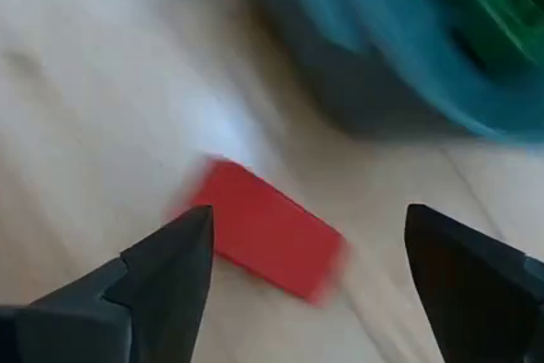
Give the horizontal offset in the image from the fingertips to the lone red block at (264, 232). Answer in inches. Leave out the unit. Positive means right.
-0.5
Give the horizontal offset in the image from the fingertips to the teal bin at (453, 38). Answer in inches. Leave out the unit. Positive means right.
+2.7
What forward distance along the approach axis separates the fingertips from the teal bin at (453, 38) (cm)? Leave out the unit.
8.5
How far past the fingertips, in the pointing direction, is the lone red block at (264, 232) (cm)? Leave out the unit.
2.7
